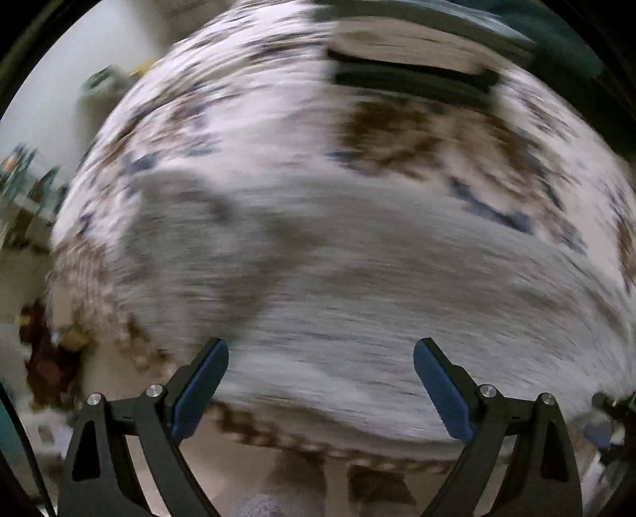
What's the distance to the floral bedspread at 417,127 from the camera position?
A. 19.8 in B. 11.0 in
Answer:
B.
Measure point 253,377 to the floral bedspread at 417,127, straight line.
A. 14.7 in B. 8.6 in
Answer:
A.
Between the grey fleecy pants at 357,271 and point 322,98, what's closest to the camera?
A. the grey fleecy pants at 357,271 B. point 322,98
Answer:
A.
